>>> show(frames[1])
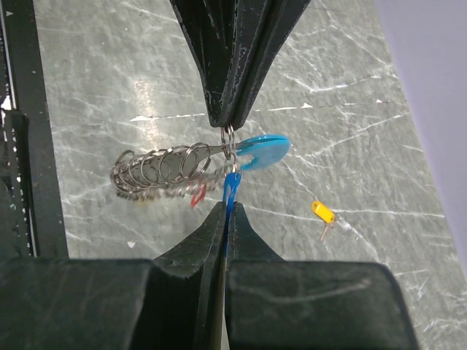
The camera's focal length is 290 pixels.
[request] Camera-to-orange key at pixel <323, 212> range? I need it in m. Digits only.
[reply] 0.500
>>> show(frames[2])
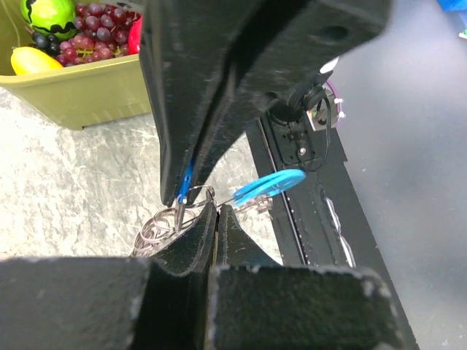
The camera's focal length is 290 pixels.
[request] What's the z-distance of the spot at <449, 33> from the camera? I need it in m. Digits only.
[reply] 0.603
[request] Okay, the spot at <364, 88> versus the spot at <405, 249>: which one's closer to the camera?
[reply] spot at <405, 249>
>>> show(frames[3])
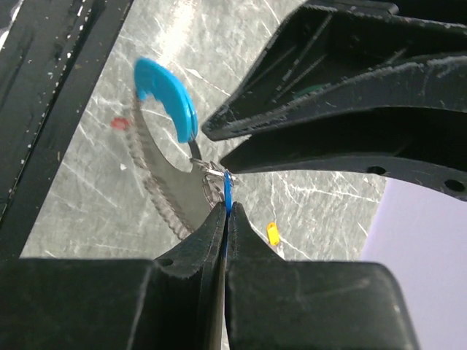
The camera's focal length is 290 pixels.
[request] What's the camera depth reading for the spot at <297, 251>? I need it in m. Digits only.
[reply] 0.623
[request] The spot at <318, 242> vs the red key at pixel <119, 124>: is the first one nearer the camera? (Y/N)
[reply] N.
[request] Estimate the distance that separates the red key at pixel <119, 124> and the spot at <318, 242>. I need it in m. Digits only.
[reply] 0.489
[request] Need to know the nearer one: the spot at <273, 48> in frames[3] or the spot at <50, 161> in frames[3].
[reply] spot at <273, 48> in frames[3]
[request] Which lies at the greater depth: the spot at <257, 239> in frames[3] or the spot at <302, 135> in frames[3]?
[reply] spot at <302, 135> in frames[3]
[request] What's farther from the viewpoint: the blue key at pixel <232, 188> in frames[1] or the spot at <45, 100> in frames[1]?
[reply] spot at <45, 100> in frames[1]
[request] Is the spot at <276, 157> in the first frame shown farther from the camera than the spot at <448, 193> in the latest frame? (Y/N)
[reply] Y.
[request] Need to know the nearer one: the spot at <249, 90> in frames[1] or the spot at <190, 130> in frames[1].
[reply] spot at <249, 90> in frames[1]
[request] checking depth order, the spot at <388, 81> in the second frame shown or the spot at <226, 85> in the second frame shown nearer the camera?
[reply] spot at <226, 85> in the second frame shown
